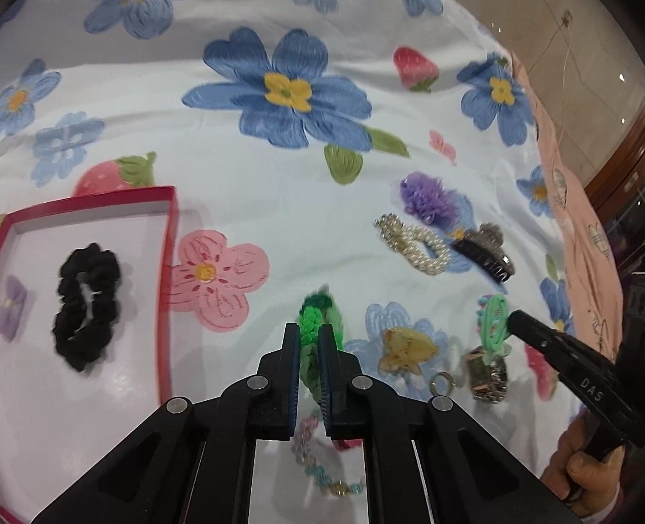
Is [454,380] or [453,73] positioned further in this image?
[453,73]

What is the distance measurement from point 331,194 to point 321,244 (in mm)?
64

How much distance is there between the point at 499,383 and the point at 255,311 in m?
0.250

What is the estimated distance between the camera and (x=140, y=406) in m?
0.113

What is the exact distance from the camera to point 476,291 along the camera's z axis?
0.259 meters

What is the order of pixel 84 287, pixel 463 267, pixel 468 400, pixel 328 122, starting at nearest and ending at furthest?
pixel 84 287, pixel 468 400, pixel 463 267, pixel 328 122

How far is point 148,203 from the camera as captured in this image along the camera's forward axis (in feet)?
0.581

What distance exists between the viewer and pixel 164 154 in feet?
0.671

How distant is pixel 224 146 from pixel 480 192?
465 mm

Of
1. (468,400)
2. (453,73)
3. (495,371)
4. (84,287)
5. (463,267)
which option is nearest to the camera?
(84,287)

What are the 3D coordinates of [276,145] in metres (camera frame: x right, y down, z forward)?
(-0.049, -0.126, 0.261)

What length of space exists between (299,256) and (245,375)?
0.099m

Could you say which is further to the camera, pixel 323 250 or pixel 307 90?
pixel 307 90

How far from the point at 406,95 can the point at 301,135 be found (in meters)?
0.296

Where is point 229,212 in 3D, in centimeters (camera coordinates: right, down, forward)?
(-7.7, -4.1, 20.5)

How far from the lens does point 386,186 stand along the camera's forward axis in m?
0.301

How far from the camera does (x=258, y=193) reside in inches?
8.79

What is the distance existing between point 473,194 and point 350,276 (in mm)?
342

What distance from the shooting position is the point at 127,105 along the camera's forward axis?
208 mm

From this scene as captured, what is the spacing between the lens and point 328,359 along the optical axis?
0.091 metres

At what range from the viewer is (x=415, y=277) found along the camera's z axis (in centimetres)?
23.9

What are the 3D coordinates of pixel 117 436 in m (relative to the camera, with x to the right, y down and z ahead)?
(-0.124, 0.107, 0.095)
